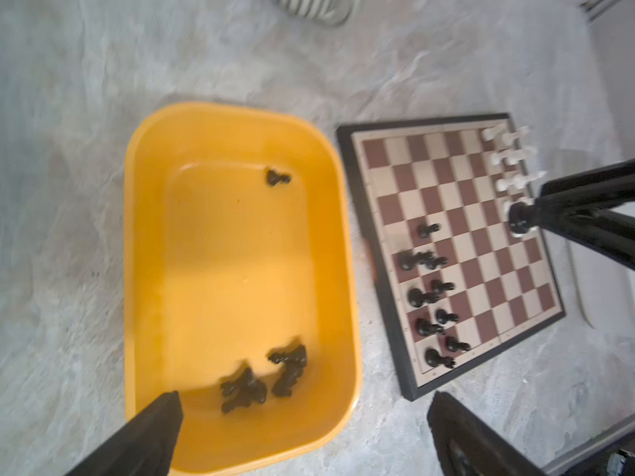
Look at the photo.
Query: Determine which of the yellow plastic tray @ <240, 271> and the black pawn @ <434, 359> is farther from the gripper's fingertips and name it.
a) the yellow plastic tray
b) the black pawn
Result: b
Query: Is the gap between the gripper fingertips and the board @ <423, 173> at most 0.1 m, measured in a straight line?
a) Yes
b) No
Result: b
